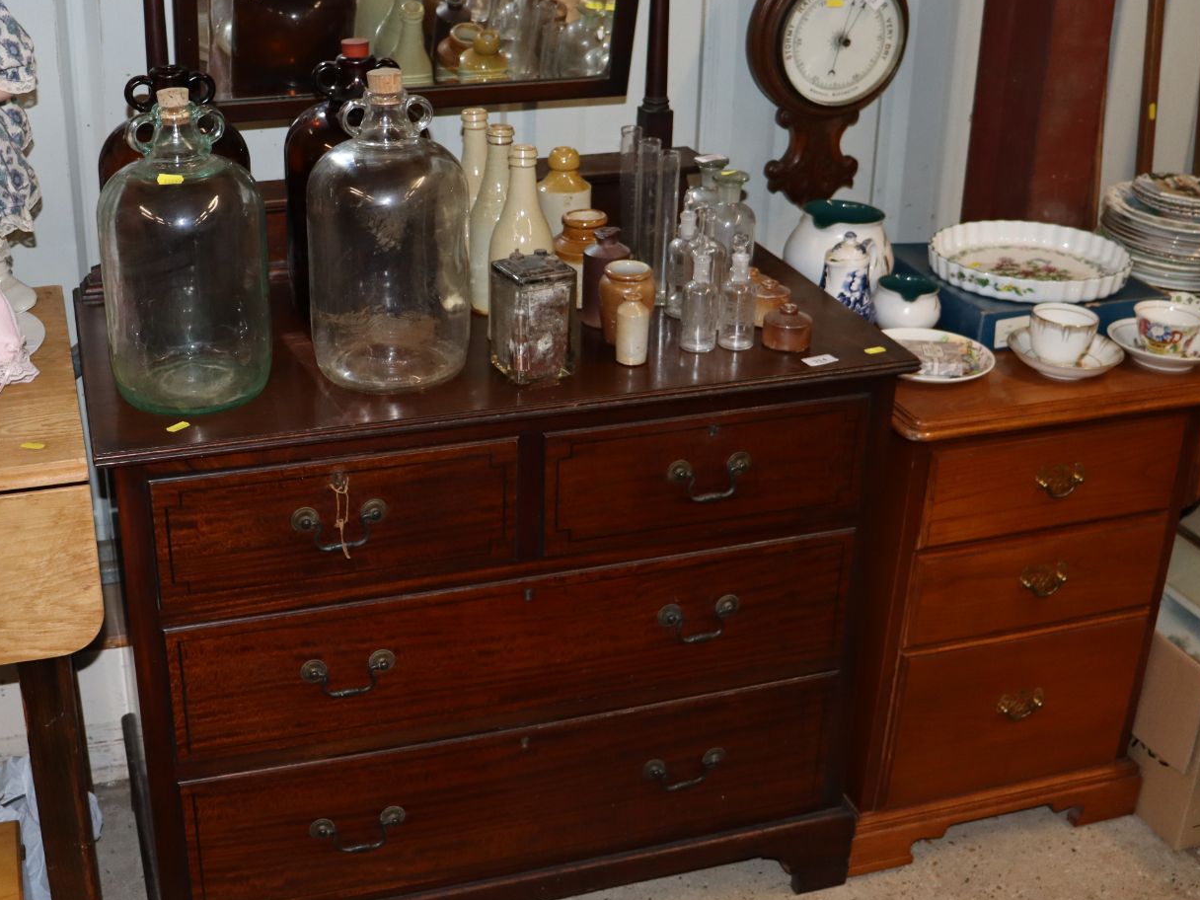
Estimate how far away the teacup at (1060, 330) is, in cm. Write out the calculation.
Edge pixels: (1029, 330), (1096, 330)
Physical span: about 11.0 cm
Apparent span = 1096 - 1029 = 67 px
Focal length: about 1450 px
Distance from the camera = focal length * physical span / apparent span = 1450 * 11.0 / 67 = 238.1 cm
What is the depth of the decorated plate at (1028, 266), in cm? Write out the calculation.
Edge pixels: (929, 251), (1130, 271)
Physical span: about 36.8 cm
Apparent span = sqrt((1130 - 929)^2 + (271 - 251)^2) = 202 px
Distance from the camera = focal length * physical span / apparent span = 1450 * 36.8 / 202 = 264.2 cm
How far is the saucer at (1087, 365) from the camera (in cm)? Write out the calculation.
Edge pixels: (1009, 348), (1124, 359)
Physical span: about 19.1 cm
Apparent span = sqrt((1124 - 1009)^2 + (359 - 348)^2) = 116 px
Distance from the camera = focal length * physical span / apparent span = 1450 * 19.1 / 116 = 238.8 cm
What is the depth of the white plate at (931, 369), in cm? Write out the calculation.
Edge pixels: (884, 333), (995, 363)
Physical span: about 19.3 cm
Apparent span = sqrt((995 - 884)^2 + (363 - 333)^2) = 115 px
Distance from the camera = focal length * physical span / apparent span = 1450 * 19.3 / 115 = 243.3 cm
